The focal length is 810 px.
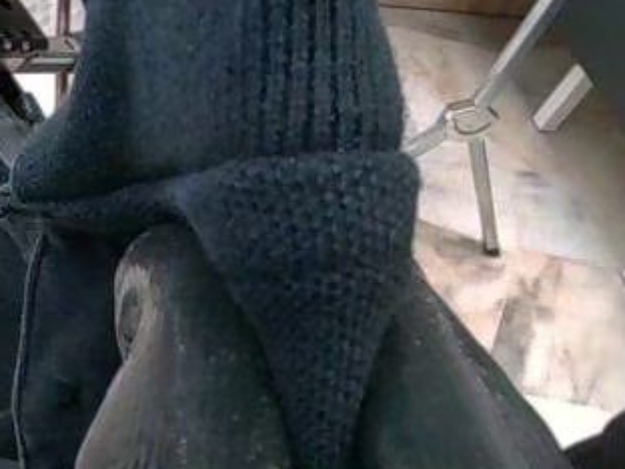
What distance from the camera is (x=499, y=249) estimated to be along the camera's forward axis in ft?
4.574

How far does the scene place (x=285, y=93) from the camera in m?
0.063

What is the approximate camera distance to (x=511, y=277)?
4.489ft

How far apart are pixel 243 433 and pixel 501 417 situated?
0.019m

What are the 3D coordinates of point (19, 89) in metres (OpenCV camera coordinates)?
(-0.098, -0.049, 0.263)

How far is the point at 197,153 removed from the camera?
0.072 m

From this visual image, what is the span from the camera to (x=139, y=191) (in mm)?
94

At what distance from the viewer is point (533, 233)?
145.2 centimetres

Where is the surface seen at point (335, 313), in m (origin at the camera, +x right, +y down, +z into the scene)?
(0.002, 0.006, 0.059)

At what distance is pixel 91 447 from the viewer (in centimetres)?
6.0

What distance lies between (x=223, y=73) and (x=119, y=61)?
1.9 centimetres

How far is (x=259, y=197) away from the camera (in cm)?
5.9

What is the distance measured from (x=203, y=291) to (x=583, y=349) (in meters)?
1.344

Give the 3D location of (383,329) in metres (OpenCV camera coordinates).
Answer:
(0.005, 0.007, 0.060)

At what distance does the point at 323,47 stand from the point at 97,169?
47 millimetres

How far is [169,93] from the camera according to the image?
0.075 meters
